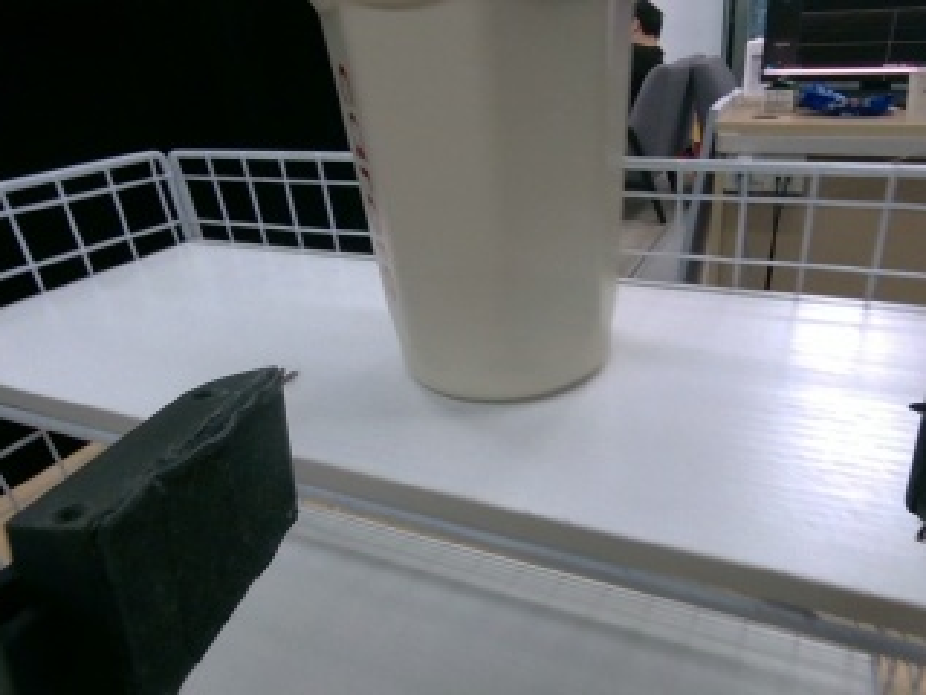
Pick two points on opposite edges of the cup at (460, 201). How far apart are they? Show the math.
Physical span ≈ 7.1 cm
Edge pixels: (366, 201), (620, 201)
Apparent span = 620 − 366 = 254 px
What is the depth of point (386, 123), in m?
0.154
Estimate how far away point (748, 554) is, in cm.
12.9
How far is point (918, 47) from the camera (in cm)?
145.7
